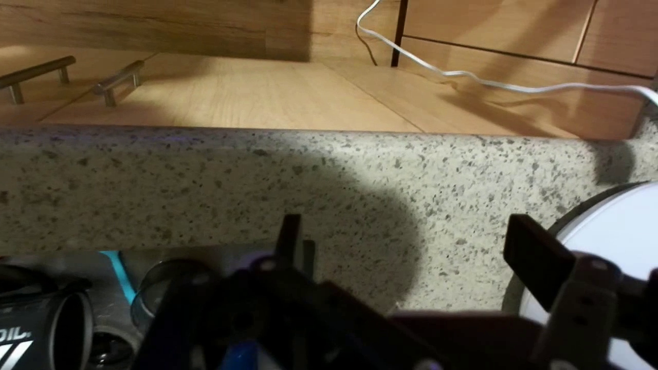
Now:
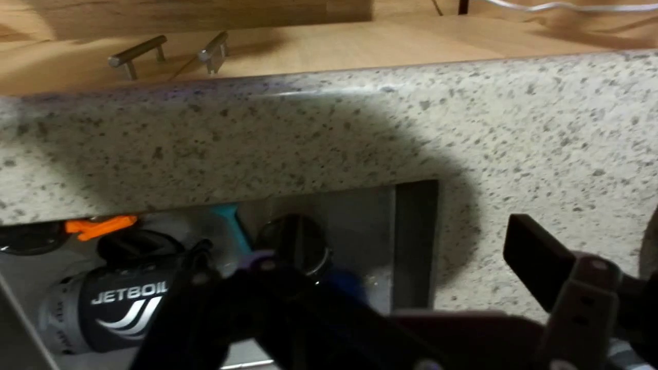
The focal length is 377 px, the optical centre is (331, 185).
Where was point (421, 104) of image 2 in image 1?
[294, 168]
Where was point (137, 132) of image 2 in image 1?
out of view
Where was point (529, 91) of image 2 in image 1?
[397, 165]
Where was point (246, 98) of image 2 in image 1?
[110, 149]
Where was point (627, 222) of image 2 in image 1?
[488, 287]
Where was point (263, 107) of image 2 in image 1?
[129, 159]
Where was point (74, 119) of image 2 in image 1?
out of view
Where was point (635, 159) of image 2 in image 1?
[492, 231]
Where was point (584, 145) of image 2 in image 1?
[447, 216]
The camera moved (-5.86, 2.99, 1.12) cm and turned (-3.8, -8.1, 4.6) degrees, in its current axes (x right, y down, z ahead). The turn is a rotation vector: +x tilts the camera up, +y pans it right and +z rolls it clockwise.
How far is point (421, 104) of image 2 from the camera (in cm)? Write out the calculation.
In image 1: (294, 168)
Lens distortion: small
With the camera's turn undone = (294, 168) rotated by (3.8, 8.1, -4.6) degrees = (345, 144)
Parallax in x = 345 − 421 = -76 px
Pixels from centre = 345 − 331 = 14 px
Depth = (focal length × move right − pixels from centre × move ahead) / parallax = (377 × (-5.86) − 14 × 1.12) / (-76) = (-2209.22 − 15.68) / (-76) = -2224.9 / (-76) = 29.3 cm
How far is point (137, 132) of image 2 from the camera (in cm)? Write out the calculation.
In image 1: out of view, so can't triangulate
Depth by eye ≈ 27.1 cm
